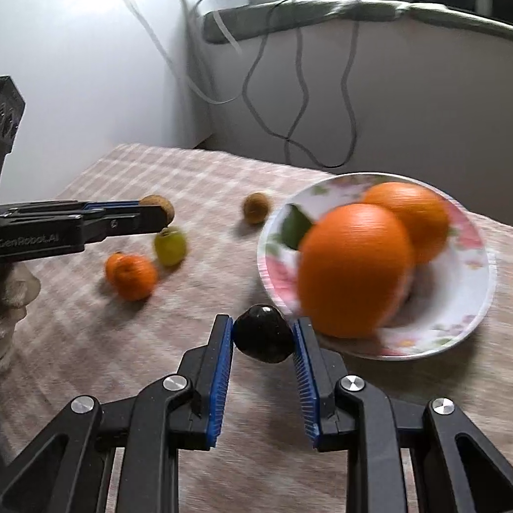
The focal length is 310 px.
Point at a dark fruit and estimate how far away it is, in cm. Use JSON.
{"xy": [261, 332], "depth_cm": 11.5}
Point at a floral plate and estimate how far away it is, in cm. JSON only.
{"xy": [450, 296], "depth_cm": 18.4}
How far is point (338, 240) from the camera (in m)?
0.146
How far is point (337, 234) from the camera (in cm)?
14.9
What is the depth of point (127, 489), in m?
0.040
